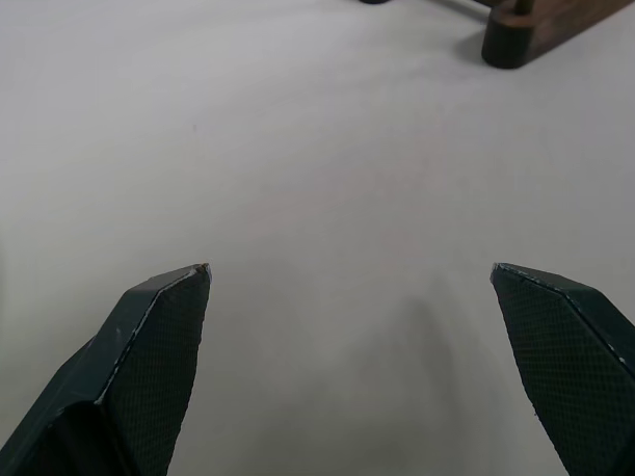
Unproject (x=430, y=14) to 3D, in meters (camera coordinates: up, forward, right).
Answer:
(0.122, 0.223, 0.062)

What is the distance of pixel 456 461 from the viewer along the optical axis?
0.090 meters

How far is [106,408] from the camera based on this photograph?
56mm

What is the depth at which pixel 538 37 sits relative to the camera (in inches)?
7.25

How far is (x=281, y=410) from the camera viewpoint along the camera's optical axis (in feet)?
0.333

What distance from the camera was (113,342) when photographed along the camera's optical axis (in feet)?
0.207

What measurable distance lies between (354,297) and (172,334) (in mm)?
62

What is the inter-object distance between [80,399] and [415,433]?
7.5 cm

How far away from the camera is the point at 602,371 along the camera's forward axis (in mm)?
64

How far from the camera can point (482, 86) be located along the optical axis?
0.181m

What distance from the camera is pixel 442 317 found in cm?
11.7

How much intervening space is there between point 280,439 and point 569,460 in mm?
59

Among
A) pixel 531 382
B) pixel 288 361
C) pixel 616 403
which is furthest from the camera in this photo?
pixel 288 361

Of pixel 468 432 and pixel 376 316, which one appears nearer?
pixel 468 432

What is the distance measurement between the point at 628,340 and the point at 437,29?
0.195m

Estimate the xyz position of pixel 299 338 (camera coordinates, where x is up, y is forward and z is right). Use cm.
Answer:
(-2.9, 11.6, -0.5)

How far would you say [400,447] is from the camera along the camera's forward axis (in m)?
0.096

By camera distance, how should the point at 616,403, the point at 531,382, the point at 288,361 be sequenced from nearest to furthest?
the point at 616,403
the point at 531,382
the point at 288,361

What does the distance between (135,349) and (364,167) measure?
0.376 feet

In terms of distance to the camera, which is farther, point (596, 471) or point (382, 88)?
point (382, 88)

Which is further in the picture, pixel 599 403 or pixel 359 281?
pixel 359 281

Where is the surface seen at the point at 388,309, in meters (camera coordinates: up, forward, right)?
(-0.021, 0.121, 0.021)

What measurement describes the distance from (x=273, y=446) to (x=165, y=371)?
3.7 cm
